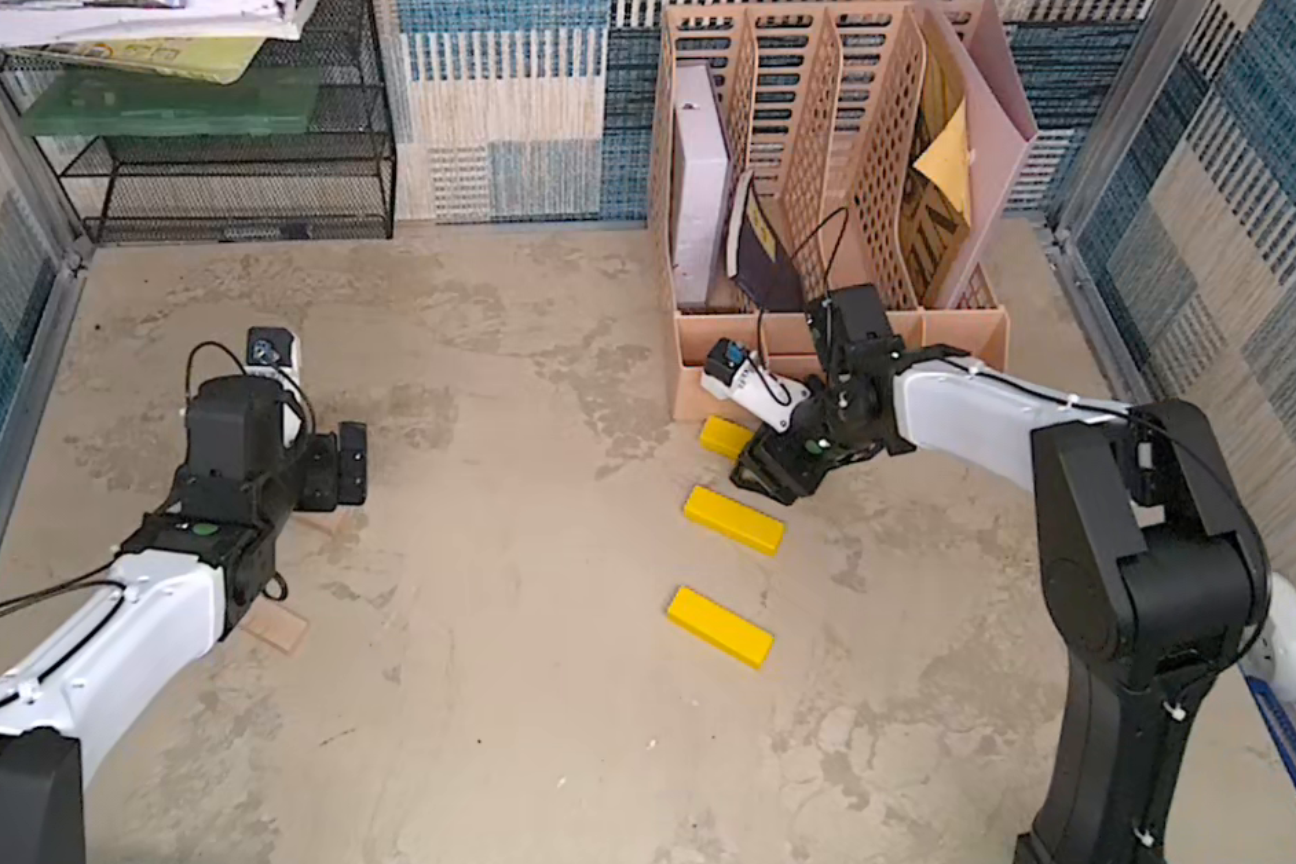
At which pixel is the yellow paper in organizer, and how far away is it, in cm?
(945, 160), 92.3 cm
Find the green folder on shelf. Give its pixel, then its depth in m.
(259, 103), 1.020 m
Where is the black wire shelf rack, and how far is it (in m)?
(336, 179), 1.212 m
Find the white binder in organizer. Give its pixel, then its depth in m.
(702, 147), 1.007 m
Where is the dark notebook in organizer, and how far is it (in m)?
(769, 268), 1.099 m
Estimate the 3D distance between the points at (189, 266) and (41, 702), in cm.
79.5
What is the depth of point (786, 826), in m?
0.82
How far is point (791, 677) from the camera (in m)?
0.90
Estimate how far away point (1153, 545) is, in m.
0.54
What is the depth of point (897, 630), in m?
0.92
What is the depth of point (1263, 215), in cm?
94.5
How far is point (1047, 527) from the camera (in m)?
0.57
